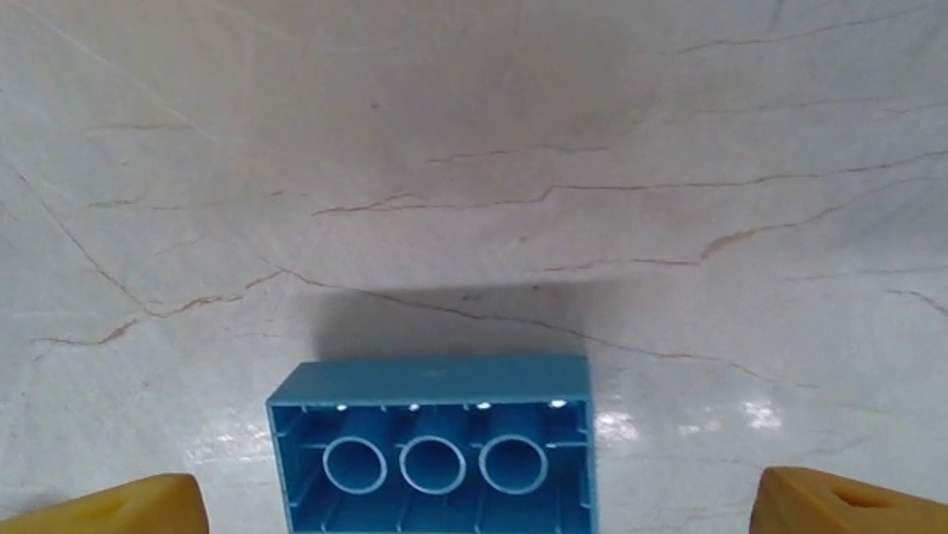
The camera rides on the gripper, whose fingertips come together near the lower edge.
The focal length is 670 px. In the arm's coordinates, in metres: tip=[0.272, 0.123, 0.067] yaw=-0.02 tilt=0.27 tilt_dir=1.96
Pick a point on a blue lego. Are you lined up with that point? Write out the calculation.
Blue lego: at (408, 446)
Where the gripper would land: (496, 397)
Error right in the picture ≈ -0.017 m
Error up in the picture ≈ -0.009 m
Picture right, in the arm's axes = (cos(yaw), sin(yaw)) = (cos(-0.02), sin(-0.02)) = (1.000, -0.020)
Picture up, in the arm's axes = (-sin(yaw), cos(yaw)) = (0.020, 1.000)
Move = error right × picture right + error up × picture up = -0.017 × (1.000, -0.020) + (-0.009) × (0.020, 1.000) = (-0.017, -0.009) m
Target = tip + move = (0.272, 0.123) + (-0.017, -0.009) = (0.255, 0.114) m
Distance to move = √((-0.017)² + (-0.009)²) = 0.019 m
Lined up (within 0.02 m)? 0.019 < 0.02, so yes
